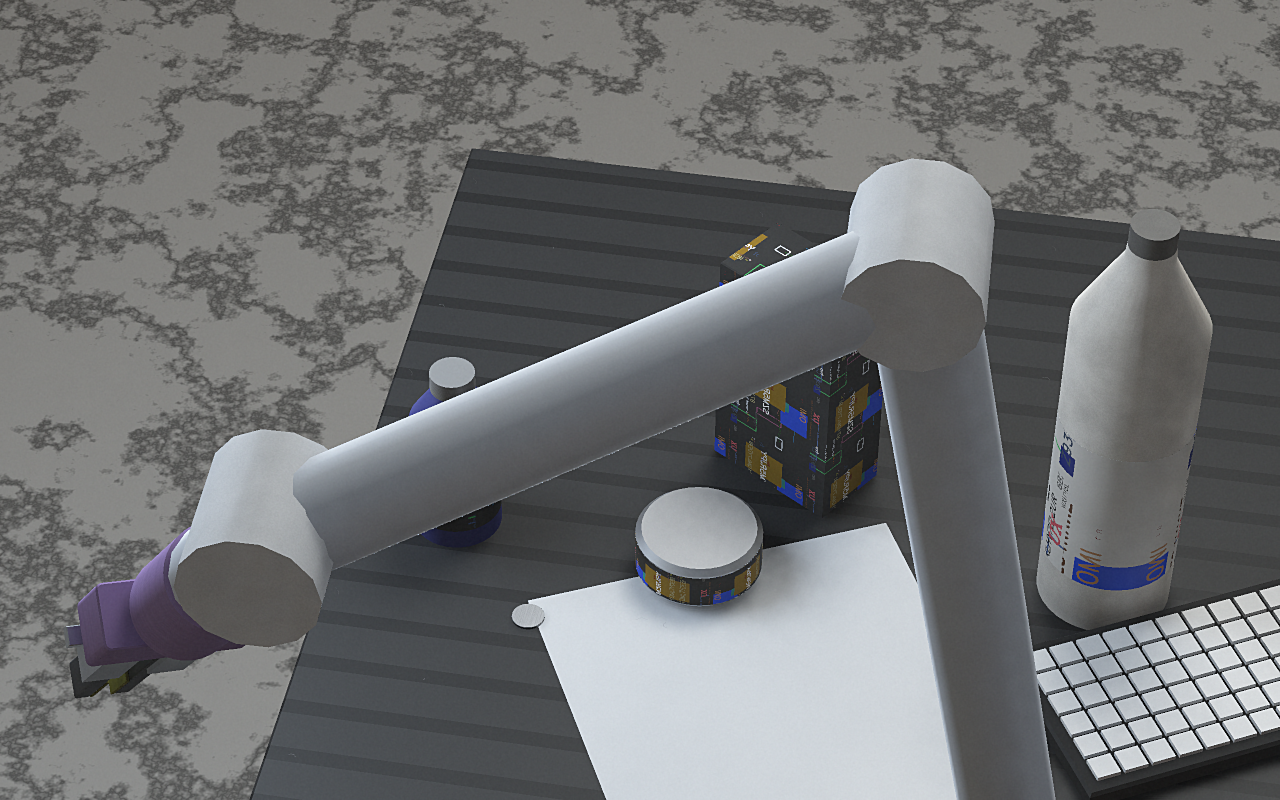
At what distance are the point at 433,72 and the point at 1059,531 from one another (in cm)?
209.7

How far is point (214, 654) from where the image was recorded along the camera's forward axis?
11.064 feet

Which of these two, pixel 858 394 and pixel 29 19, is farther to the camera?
pixel 29 19

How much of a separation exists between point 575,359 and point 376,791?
73.6cm

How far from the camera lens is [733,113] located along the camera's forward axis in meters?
4.043

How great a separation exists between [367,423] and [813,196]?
4.020 ft

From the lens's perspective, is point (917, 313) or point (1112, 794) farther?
point (1112, 794)

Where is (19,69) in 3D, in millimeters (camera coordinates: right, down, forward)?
(-771, -411, 4098)

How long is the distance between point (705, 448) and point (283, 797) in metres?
0.416

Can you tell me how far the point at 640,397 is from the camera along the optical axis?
137.8 cm

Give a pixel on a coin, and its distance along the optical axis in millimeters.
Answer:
(528, 616), 2168 millimeters

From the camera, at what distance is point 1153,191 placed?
393.7 centimetres

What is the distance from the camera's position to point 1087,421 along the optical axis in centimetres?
205.3

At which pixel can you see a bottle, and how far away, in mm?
(1124, 433), 2044 mm

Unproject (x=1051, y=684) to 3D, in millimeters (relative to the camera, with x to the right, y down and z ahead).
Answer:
(263, 182, 2107)

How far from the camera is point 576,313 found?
7.857 ft

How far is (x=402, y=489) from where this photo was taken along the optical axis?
1.371 metres

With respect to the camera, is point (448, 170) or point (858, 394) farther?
point (448, 170)

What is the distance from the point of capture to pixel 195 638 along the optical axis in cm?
146.3
